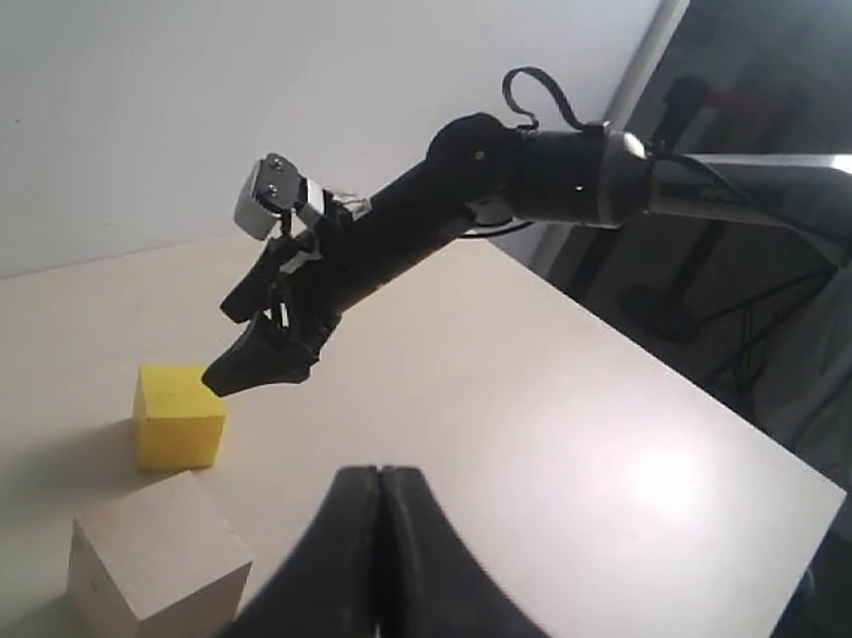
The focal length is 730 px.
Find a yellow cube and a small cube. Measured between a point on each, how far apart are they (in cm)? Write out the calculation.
Yellow cube: at (177, 414), depth ≈ 56.0 cm
Small cube: at (160, 567), depth ≈ 43.0 cm
Offset in the image plane ≈ 7.7 cm
Depth offset = 56.0 − 43.0 = 13.0 cm
Total distance = √(offset in the image plane² + depth offset²) = √(7.7² + 13.0²) = 15.1 cm
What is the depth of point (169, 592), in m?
0.419
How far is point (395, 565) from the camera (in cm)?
8.9
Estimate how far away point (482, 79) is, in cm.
108.1
